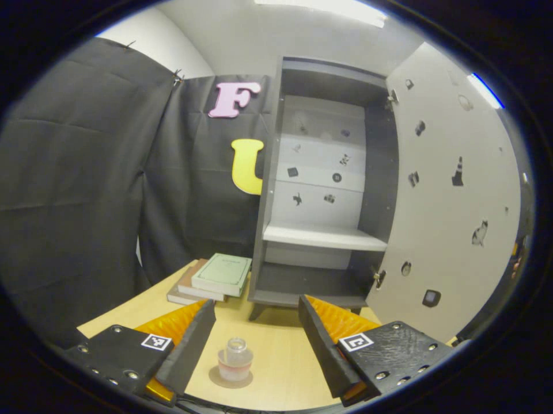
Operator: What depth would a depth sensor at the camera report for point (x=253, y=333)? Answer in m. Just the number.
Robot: 0.433
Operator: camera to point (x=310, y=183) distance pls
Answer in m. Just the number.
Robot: 0.718
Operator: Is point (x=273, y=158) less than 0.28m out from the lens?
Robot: No.
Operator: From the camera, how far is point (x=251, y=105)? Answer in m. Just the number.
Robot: 0.930
